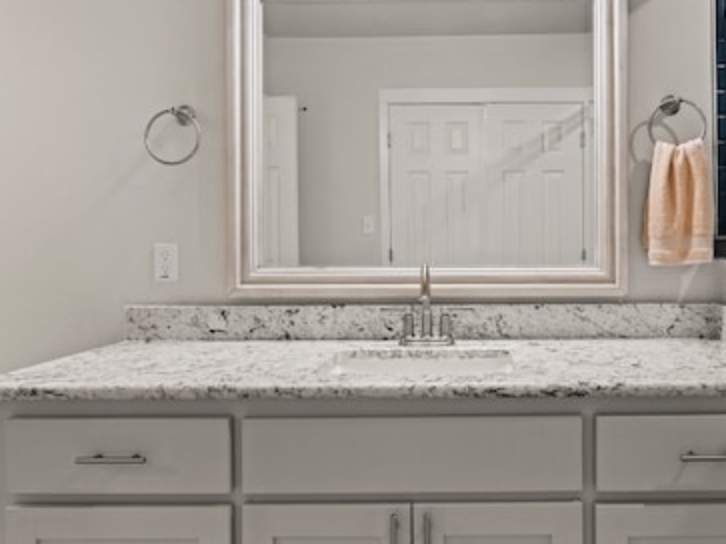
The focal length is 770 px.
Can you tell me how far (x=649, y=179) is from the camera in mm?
2026

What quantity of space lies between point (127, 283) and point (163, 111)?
48cm

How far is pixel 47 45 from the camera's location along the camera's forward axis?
222 centimetres

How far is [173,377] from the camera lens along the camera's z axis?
5.21 feet

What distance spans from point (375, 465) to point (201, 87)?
47.6 inches

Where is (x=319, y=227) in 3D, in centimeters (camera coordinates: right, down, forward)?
(-11, -12, 212)

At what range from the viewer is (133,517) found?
1.53m

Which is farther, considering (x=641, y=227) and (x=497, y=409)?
(x=641, y=227)

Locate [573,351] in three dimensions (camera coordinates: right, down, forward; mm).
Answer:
(514, 193, 1850)

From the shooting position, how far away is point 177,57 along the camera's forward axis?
2.18m

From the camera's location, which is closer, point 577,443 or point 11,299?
point 577,443

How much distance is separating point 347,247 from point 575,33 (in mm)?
844

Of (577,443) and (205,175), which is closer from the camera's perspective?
(577,443)

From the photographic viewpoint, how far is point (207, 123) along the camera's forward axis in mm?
2169

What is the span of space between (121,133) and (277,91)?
0.45 m

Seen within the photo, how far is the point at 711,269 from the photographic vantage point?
6.62ft

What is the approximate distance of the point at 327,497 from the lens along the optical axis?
1493 mm

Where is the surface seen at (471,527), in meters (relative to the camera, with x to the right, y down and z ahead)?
(0.21, 0.48, 1.45)

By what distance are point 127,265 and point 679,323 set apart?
4.97ft

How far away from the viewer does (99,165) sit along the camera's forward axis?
221 centimetres

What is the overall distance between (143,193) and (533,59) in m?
1.12
